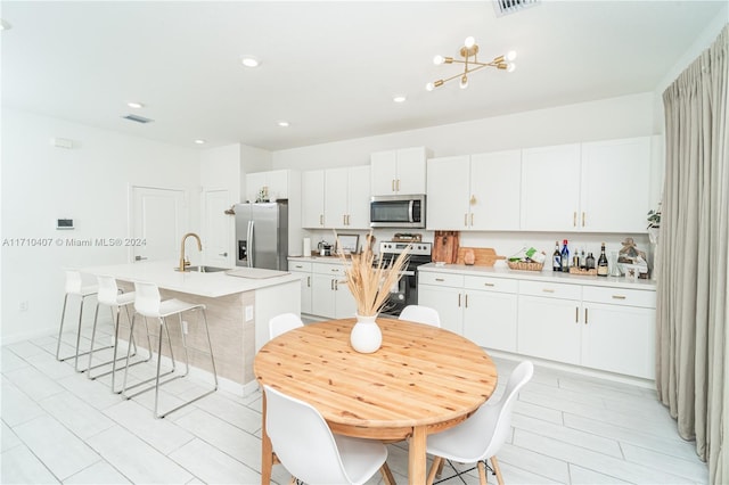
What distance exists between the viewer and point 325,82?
116 inches

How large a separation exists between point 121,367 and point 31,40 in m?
2.77

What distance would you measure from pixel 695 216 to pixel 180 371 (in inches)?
163

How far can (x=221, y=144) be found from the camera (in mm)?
5246

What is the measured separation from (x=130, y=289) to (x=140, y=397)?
1.41 metres

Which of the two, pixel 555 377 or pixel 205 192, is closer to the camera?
pixel 555 377

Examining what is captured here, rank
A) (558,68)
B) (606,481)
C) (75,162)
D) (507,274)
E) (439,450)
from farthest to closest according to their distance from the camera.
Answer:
1. (75,162)
2. (507,274)
3. (558,68)
4. (606,481)
5. (439,450)

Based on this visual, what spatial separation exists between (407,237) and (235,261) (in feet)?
9.30

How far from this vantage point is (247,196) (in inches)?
211

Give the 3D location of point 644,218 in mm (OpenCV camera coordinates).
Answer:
(2533, -222, 2984)

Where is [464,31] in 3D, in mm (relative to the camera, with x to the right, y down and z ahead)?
(652, -1383, 2156)

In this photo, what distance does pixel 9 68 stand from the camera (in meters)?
2.72

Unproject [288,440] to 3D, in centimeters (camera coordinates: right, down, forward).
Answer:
(-28, 72, 120)

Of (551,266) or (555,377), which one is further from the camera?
(551,266)

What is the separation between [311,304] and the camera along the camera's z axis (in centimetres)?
470

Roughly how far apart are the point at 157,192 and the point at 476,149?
473 cm

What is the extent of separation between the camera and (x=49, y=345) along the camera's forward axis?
373cm

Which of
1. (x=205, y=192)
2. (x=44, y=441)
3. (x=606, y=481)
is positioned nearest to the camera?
(x=606, y=481)

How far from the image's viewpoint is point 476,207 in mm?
3750

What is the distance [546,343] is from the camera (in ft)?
10.4

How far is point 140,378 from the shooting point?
299 centimetres

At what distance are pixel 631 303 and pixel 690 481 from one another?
1360mm

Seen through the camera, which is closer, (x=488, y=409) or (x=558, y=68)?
(x=488, y=409)
